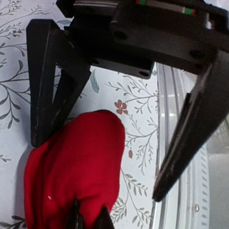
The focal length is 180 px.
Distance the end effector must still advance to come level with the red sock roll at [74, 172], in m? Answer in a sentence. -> Measured along the approach axis, the fingertips are short of the red sock roll at [74, 172] by 0.007 m.
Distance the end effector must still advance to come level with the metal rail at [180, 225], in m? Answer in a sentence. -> Measured along the approach axis, the fingertips are short of the metal rail at [180, 225] by 0.032 m.
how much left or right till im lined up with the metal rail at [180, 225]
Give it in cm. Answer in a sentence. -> The lateral move that lines the hand up with the metal rail at [180, 225] is 10.0 cm to the right.
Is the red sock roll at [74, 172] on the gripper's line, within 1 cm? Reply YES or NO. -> NO
